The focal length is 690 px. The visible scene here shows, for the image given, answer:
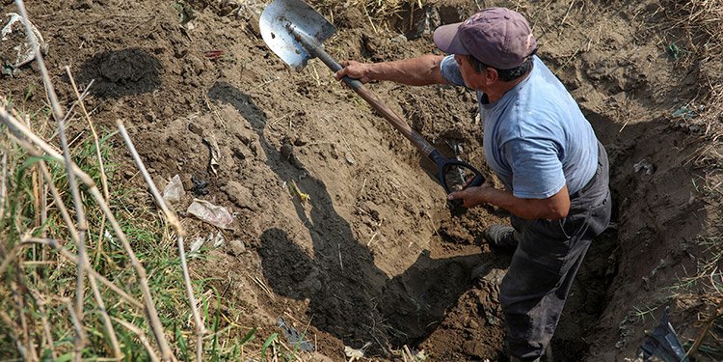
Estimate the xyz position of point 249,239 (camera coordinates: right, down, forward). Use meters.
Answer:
(-0.60, 0.32, 3.69)

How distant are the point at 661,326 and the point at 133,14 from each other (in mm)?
3479

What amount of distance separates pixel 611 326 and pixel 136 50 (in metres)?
3.18

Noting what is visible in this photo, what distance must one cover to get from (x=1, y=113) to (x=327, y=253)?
2.04m

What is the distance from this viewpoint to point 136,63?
4047 mm

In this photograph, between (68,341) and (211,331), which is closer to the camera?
(68,341)

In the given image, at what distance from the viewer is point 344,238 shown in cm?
407

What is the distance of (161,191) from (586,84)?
3020 millimetres

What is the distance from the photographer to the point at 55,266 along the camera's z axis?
2.98m

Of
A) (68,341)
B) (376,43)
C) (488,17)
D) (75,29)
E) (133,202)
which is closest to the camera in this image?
(68,341)

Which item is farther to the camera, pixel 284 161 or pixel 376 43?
pixel 376 43

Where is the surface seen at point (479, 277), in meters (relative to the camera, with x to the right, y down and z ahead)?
(0.75, 0.61, 4.38)

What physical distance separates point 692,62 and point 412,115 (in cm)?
191

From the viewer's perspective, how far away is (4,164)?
8.36 ft

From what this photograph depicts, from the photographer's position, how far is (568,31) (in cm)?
507

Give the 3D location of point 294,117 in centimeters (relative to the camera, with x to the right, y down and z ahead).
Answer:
(-42, -39, 427)

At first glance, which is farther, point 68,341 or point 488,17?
point 488,17

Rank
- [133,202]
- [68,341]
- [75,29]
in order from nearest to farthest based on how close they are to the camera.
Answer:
1. [68,341]
2. [133,202]
3. [75,29]

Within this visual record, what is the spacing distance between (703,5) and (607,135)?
1.13 m

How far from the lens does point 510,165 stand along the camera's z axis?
3061mm

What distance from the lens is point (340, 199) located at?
420 centimetres

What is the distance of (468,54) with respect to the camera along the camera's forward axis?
9.52ft

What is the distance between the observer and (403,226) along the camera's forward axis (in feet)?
14.5
